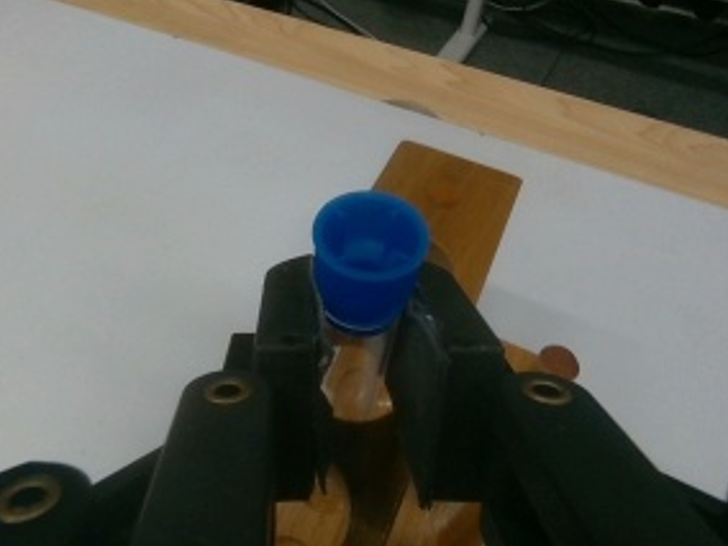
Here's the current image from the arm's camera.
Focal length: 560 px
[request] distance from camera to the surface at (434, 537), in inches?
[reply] The camera is 6.2 inches from the surface at (434, 537).
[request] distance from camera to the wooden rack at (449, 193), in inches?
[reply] The camera is 5.8 inches from the wooden rack at (449, 193).
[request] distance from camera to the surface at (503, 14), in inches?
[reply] The camera is 68.3 inches from the surface at (503, 14).
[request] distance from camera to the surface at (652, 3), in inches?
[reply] The camera is 70.2 inches from the surface at (652, 3).
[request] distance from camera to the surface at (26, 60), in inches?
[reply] The camera is 12.2 inches from the surface at (26, 60).
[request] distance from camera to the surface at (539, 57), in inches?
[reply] The camera is 63.2 inches from the surface at (539, 57).
